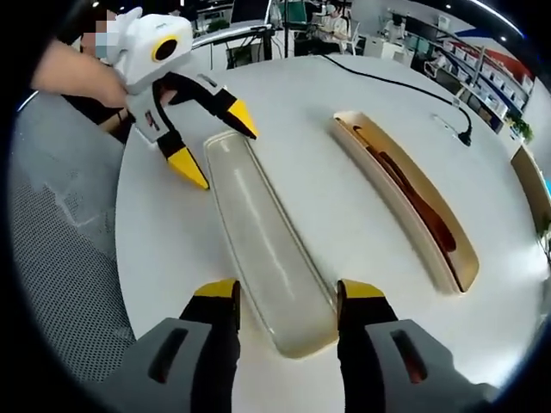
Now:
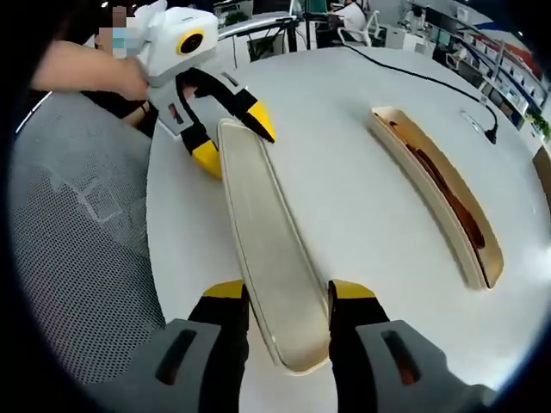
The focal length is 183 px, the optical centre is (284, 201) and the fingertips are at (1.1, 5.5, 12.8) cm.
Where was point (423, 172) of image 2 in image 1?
[384, 175]
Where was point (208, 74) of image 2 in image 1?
[185, 77]
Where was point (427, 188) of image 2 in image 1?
[389, 191]
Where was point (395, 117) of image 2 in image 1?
[359, 121]
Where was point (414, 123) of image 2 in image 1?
[378, 126]
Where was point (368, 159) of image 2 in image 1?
[327, 163]
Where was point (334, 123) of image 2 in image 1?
[295, 128]
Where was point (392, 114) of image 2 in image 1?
[355, 118]
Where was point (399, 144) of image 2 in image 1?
[360, 147]
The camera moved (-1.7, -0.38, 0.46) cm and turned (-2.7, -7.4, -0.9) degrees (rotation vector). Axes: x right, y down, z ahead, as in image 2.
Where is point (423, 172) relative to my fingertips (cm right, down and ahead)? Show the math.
Match in image 1: (384, 175)
Lens distortion: too large to triangulate
Estimated depth ~ 13.5 cm
Right of the camera ~ 13.1 cm
Down from the camera ~ -2.7 cm
From the fingertips = (right, down, depth) - fingertips = (13.1, -2.7, 13.5) - (1.1, 5.5, 12.8) = (12.0, -8.2, 0.7) cm
Is that point where the fingertips would close? no
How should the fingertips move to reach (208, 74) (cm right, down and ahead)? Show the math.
Match in image 1: (185, 77)
Lens distortion: too large to triangulate
Estimated depth ~ 14.6 cm
Right of the camera ~ -8.0 cm
Down from the camera ~ -13.4 cm
From the fingertips = (right, down, depth) - fingertips = (-8.0, -13.4, 14.6) - (1.1, 5.5, 12.8) = (-9.1, -18.9, 1.8) cm
Is that point where the fingertips would close? no
